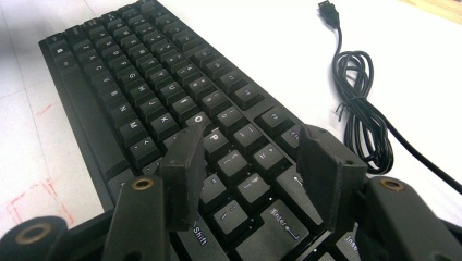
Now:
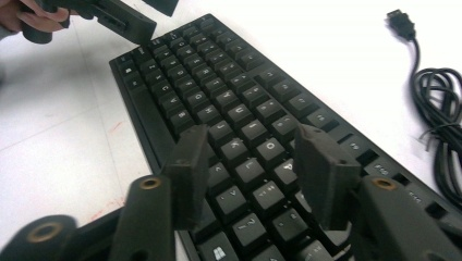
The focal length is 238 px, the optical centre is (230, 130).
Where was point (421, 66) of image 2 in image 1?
[341, 50]
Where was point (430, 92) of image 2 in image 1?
[347, 72]
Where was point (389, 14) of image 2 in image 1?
[320, 4]
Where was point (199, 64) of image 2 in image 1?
[136, 45]
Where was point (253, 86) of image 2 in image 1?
[188, 65]
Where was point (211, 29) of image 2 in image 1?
[151, 12]
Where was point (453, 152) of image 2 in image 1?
[360, 122]
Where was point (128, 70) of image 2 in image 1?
[59, 50]
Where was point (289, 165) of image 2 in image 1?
[214, 136]
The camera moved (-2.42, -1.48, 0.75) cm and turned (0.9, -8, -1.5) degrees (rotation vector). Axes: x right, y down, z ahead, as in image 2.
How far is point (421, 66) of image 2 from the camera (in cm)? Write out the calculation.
Same point in image 1: (341, 50)
Lens distortion: small
Corrected for the turn = (341, 50) rotated by (-0.9, 8, 1.5) degrees = (386, 51)
Shift in x = 386 − 421 = -35 px
Pixels from centre = 386 − 230 = 156 px
Depth = (focal length × move right − pixels from centre × move ahead) / shift = (238 × (-2.42) − 156 × 0.75) / (-35) = (-575.96 − 117) / (-35) = -692.96 / (-35) = 19.8 cm
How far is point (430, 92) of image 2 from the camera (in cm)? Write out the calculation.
Same point in image 1: (347, 72)
Lens distortion: small
Corrected for the turn = (347, 72) rotated by (-0.9, 8, 1.5) degrees = (393, 75)
Shift in x = 393 − 430 = -37 px
Pixels from centre = 393 − 230 = 163 px
Depth = (focal length × move right − pixels from centre × move ahead) / shift = (238 × (-2.42) − 163 × 0.75) / (-37) = (-575.96 − 122.25) / (-37) = -698.21 / (-37) = 18.9 cm
